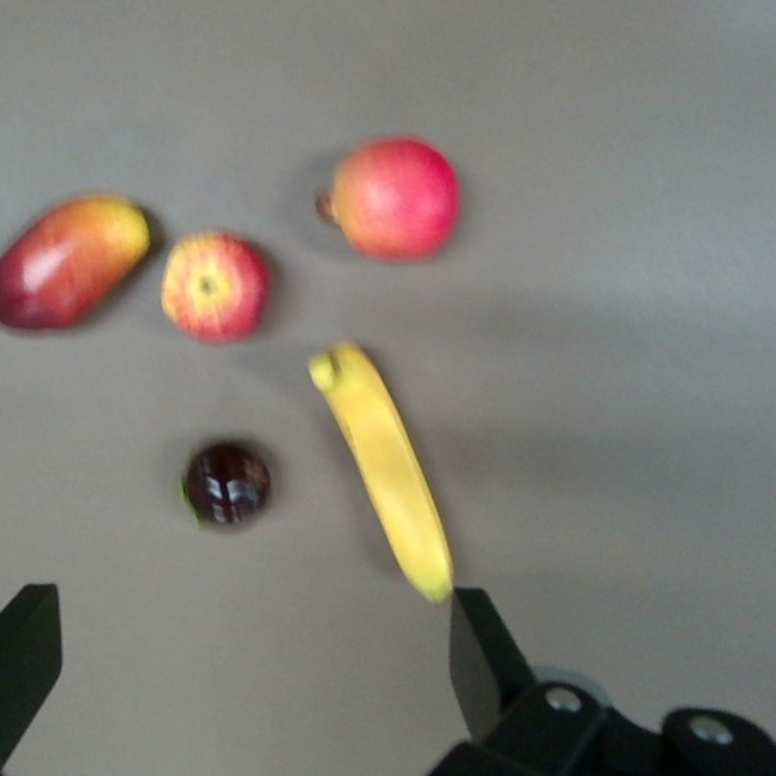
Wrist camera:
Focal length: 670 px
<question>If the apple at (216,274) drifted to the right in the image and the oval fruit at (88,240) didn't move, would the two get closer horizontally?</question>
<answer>no</answer>
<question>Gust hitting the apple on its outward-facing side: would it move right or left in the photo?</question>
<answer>right</answer>
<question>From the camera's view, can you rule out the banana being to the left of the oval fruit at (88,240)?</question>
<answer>yes</answer>
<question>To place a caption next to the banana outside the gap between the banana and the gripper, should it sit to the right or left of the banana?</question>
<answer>right</answer>
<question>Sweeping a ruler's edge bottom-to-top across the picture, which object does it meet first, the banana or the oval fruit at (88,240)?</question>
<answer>the banana</answer>
